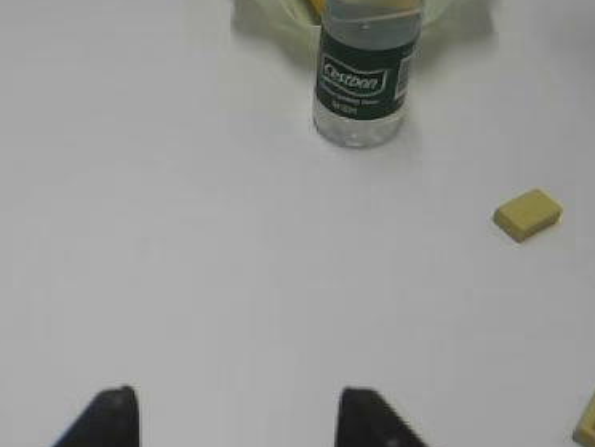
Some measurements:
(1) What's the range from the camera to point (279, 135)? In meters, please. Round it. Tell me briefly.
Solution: Seen from the camera, point (279, 135) lies at a depth of 0.52 m.
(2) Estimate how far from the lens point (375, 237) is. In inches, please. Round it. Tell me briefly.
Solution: Point (375, 237) is at a depth of 18 in.
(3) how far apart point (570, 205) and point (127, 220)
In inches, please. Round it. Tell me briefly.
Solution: Point (570, 205) and point (127, 220) sit about 10 in from each other.
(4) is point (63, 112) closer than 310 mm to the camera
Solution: No
